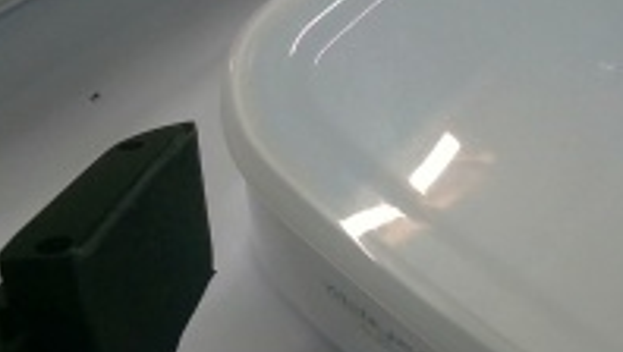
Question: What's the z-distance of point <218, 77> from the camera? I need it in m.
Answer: I'd say 0.203 m.

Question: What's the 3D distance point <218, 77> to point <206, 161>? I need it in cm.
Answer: Around 2.9 cm, point to point.

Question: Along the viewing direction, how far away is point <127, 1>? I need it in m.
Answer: Roughly 0.217 m from the viewpoint.

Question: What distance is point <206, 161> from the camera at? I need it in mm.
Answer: It's 188 mm away.

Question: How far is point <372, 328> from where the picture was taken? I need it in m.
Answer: About 0.154 m.

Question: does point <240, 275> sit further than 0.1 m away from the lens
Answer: Yes

